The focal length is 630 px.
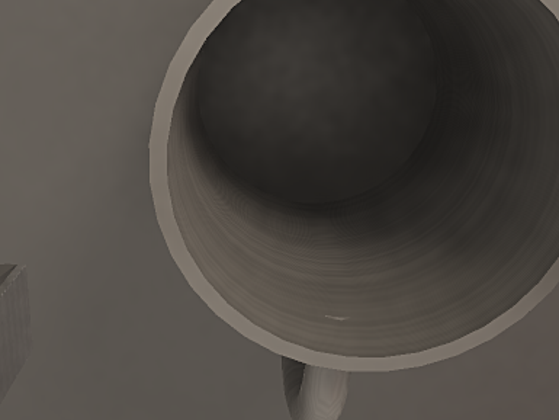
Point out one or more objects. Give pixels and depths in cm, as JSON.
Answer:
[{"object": "mug", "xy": [379, 151], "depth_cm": 19.9}]

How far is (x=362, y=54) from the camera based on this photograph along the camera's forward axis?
0.188m

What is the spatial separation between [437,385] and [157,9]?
6.35 inches

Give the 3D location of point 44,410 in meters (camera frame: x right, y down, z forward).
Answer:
(-0.084, 0.071, 0.227)

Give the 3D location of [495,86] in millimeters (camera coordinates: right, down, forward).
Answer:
(50, -29, 148)

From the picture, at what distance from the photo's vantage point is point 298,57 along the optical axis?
187 millimetres

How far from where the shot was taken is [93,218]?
20.4 cm

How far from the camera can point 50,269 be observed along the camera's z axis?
20.9 centimetres

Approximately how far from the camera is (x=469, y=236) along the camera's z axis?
0.145 m

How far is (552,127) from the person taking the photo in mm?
124

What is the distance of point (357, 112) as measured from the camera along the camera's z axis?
0.637 ft

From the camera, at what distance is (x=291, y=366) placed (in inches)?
6.73
